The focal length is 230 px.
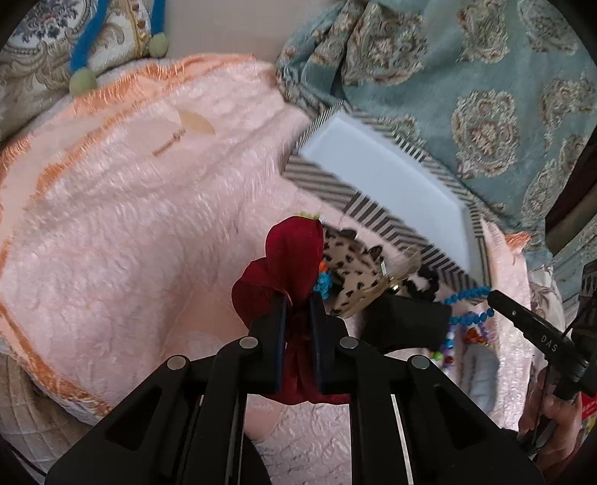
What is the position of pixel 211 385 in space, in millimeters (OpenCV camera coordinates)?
(-24, 39, 53)

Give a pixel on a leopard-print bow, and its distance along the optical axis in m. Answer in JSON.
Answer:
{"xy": [352, 260], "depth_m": 0.172}

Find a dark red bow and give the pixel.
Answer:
[294,256]

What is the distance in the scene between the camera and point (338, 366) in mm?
65

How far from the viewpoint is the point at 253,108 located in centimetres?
30.8

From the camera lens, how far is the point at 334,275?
0.16 meters

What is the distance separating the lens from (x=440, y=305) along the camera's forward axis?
188 mm

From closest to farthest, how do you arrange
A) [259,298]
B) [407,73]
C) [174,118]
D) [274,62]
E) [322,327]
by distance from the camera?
[322,327] < [259,298] < [174,118] < [407,73] < [274,62]

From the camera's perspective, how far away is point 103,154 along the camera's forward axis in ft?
0.58

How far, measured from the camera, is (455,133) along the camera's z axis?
375 millimetres

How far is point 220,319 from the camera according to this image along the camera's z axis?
0.484 ft

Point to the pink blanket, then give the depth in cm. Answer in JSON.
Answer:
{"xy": [128, 222], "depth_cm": 14.0}

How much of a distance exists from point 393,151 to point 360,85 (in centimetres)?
15.9

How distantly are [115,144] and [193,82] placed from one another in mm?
180

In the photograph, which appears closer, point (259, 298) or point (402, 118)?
point (259, 298)

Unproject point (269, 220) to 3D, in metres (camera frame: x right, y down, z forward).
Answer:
(-0.026, -0.020, 0.208)

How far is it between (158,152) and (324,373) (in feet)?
0.83

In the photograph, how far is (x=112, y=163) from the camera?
0.17 metres

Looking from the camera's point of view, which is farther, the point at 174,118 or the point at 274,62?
the point at 274,62

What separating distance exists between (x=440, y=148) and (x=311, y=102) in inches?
11.13
